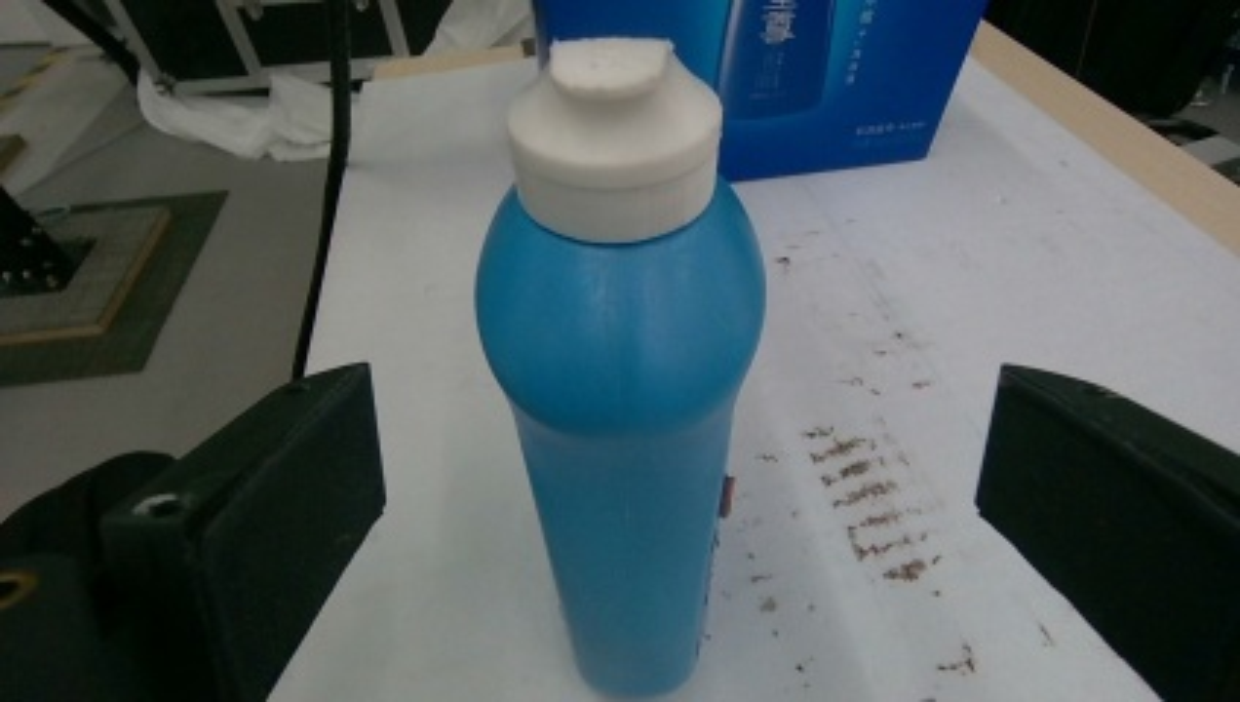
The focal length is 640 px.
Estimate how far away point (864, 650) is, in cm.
21.8
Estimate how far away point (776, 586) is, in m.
0.23
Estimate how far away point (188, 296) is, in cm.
134.1
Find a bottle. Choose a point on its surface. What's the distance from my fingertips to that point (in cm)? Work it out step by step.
Where the fingertips would meet: at (669, 387), depth ≈ 11.2 cm
Bottle: at (630, 381), depth ≈ 9.7 cm
Forward = object depth - fingertip depth = 9.7 - 11.2 = -1.5 cm
Right of the fingertips ≈ -0.7 cm
Down from the fingertips ≈ -0.2 cm
Straight-line distance = √(forward² + right² + down²) = √((-1.5)² + (-0.7)² + (-0.2)²) = 1.7 cm
